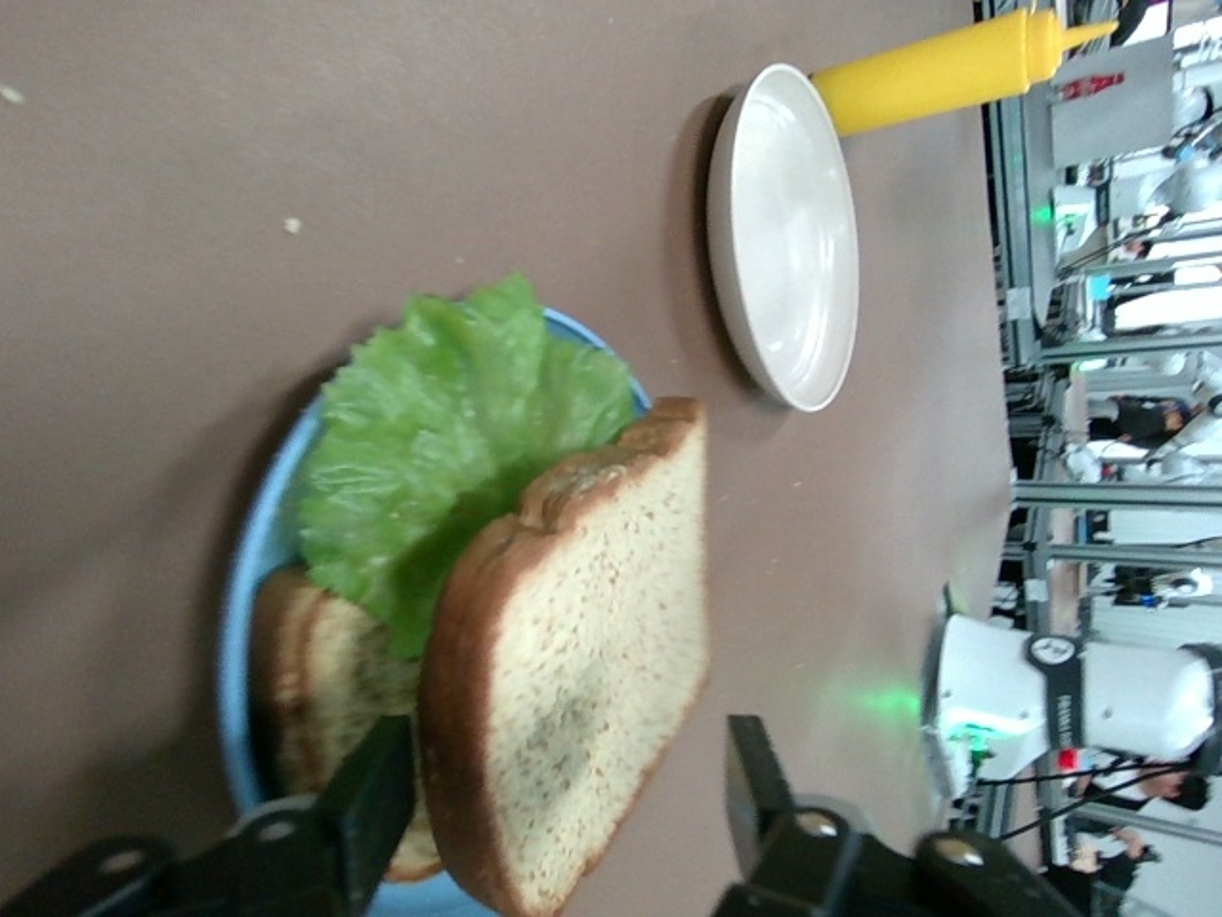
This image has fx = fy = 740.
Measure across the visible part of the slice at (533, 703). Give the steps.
Real span ≈ 13.8 cm
Endpoints: (441, 857), (703, 420)
Apparent span = sqrt((703 - 441)^2 + (857 - 420)^2) = 510 px
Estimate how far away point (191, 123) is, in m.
0.184
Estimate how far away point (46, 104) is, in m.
0.159
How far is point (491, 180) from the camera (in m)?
0.270
